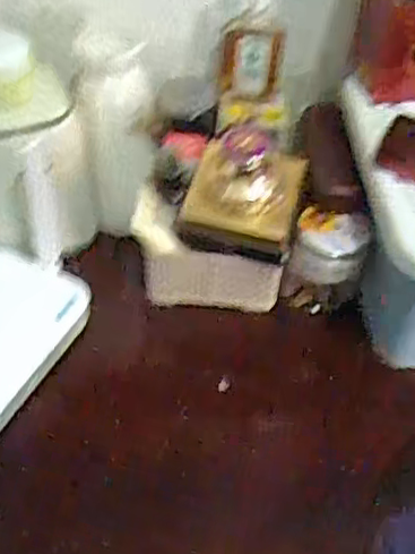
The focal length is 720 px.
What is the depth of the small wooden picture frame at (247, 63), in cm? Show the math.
Edge pixels: (251, 27), (251, 100)
True size ~ 7.0 cm
Apparent size = 100 - 27 = 73 px
Depth = focal length * true size / apparent size = 720 * 7.0 / 73 = 69.0 cm
